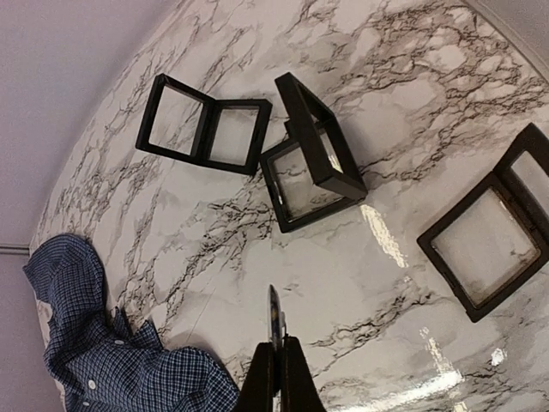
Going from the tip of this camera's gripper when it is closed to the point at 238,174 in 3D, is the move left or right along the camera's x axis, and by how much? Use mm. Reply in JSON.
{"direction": "left", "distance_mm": 27}

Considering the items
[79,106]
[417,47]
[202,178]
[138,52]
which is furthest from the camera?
[79,106]

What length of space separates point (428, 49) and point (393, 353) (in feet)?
0.746

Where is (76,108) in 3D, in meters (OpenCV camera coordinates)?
(-0.386, -0.192, 0.492)

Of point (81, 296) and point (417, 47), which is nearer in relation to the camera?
point (417, 47)

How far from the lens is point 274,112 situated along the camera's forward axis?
0.254 m

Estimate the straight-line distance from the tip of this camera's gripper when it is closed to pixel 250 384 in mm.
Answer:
27

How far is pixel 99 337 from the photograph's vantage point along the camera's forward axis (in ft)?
1.129

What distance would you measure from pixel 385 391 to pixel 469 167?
0.170 metres

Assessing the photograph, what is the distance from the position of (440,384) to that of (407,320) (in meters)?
0.057

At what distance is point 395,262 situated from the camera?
0.188 m

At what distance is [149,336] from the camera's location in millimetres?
321

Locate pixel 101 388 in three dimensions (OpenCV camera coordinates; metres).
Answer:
(-0.204, 0.227, 0.275)

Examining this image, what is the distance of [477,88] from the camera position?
162mm

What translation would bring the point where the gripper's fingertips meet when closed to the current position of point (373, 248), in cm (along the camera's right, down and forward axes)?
(7.3, -2.0, 10.4)

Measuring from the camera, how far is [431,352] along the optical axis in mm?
164

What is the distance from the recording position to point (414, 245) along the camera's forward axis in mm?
182

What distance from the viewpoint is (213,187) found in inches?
11.27

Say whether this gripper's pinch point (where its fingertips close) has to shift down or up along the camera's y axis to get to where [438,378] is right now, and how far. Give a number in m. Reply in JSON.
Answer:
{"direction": "down", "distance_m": 0.070}

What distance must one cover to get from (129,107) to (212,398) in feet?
1.344

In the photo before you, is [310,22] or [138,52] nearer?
[310,22]

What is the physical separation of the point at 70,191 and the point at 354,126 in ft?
1.847

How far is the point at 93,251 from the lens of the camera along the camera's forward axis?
1.405 ft

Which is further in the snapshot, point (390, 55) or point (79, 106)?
point (79, 106)

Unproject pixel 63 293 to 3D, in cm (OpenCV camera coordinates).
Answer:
(-30.2, 13.3, 35.2)

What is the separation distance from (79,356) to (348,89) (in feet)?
1.455

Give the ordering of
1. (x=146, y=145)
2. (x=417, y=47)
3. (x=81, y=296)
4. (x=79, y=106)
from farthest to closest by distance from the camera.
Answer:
(x=79, y=106) > (x=81, y=296) > (x=146, y=145) > (x=417, y=47)
